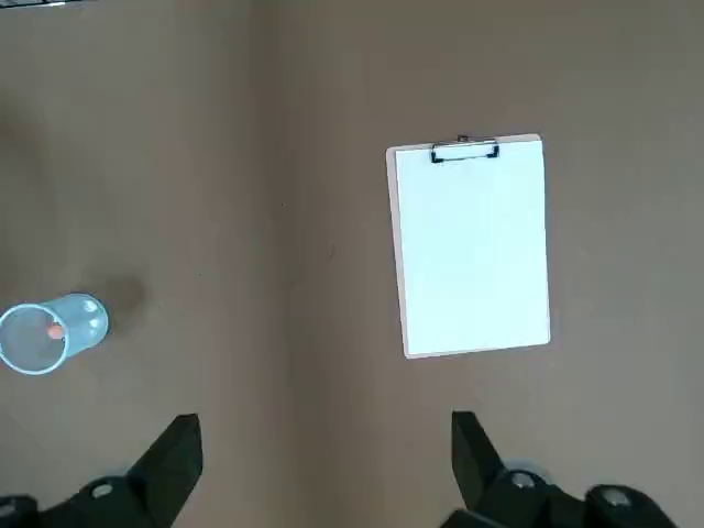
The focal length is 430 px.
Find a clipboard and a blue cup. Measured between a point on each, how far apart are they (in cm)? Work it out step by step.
Clipboard: at (465, 197), depth ≈ 60.3 cm
Blue cup: at (47, 332), depth ≈ 56.7 cm
Offset in the image plane ≈ 59.9 cm
Depth offset = 60.3 - 56.7 = 3.6 cm
Total distance = √(offset in the image plane² + depth offset²) = √(59.9² + 3.6²) = 60.0 cm
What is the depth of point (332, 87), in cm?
58.7
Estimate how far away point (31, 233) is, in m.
0.601
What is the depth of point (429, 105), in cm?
59.2
